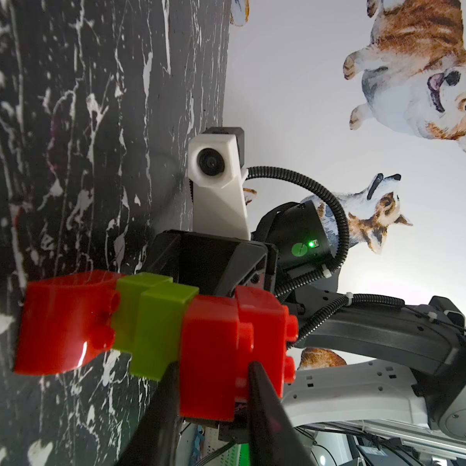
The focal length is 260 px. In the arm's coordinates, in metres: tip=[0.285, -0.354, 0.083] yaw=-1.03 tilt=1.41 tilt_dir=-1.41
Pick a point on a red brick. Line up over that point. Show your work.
Red brick: at (213, 347)
Where the gripper would land: (79, 348)
Error right in the image ≈ 0.005 m
Error up in the image ≈ 0.013 m
Image right, in the arm's axes = (cos(yaw), sin(yaw)) = (cos(-1.03), sin(-1.03)) = (0.515, -0.857)
Image up, in the arm's axes = (-sin(yaw), cos(yaw)) = (0.857, 0.515)
Move = error right × image right + error up × image up = 0.005 × (0.515, -0.857) + 0.013 × (0.857, 0.515) = (0.014, 0.002) m
Target = tip + move = (0.285, -0.354) + (0.014, 0.002) = (0.299, -0.352) m
Length of the move = √(0.014² + 0.002²) = 0.014 m
Lined up to begin with (within 0.02 m)? 0.014 < 0.02, so yes
